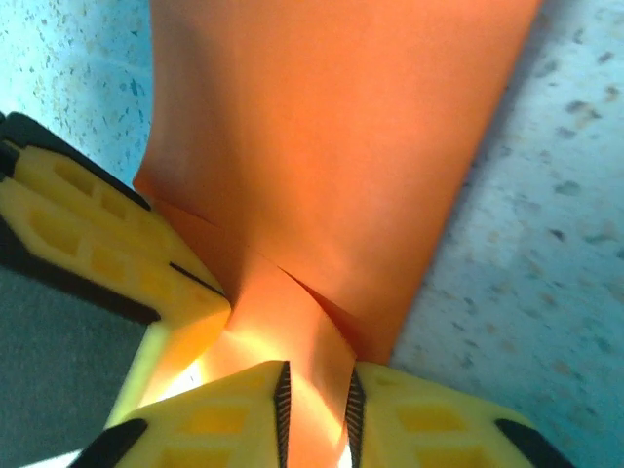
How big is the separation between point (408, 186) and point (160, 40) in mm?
84

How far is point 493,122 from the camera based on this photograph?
0.07 meters

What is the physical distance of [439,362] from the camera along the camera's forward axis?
0.08 meters

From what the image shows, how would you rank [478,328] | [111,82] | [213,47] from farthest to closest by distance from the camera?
[111,82] → [213,47] → [478,328]

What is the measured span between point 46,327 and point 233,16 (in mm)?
80

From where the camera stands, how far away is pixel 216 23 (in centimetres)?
9.6

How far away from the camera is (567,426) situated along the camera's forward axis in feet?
0.23

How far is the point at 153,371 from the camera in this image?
81mm

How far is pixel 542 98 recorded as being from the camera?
0.07 meters

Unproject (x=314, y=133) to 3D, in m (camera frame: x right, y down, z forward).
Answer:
(0.000, -0.024, 0.088)

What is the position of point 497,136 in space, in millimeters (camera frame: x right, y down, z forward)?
(34, -19, 70)

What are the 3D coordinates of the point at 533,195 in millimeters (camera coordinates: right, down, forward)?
(40, -8, 68)

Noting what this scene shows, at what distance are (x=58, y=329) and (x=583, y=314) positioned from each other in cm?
9.2

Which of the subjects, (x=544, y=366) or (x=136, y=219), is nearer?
(x=544, y=366)

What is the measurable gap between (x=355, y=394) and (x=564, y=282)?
4.5 centimetres

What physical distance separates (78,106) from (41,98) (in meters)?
0.03

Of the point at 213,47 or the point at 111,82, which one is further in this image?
the point at 111,82

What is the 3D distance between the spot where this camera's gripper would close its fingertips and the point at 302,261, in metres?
0.03

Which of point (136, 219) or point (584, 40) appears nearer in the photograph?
point (584, 40)

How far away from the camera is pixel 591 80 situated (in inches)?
2.42

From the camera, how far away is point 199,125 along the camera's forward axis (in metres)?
0.11

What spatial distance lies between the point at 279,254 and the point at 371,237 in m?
0.03

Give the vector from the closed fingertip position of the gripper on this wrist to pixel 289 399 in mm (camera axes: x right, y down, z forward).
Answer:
(-7, 6, 2)

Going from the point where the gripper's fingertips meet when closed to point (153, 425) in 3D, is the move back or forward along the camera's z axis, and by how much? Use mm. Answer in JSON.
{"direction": "back", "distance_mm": 32}

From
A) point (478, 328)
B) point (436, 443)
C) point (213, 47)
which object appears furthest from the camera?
point (213, 47)

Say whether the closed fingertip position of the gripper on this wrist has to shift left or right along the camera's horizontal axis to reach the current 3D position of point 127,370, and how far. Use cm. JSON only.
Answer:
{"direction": "left", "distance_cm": 3.9}

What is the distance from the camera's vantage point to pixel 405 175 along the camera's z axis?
7.9 centimetres
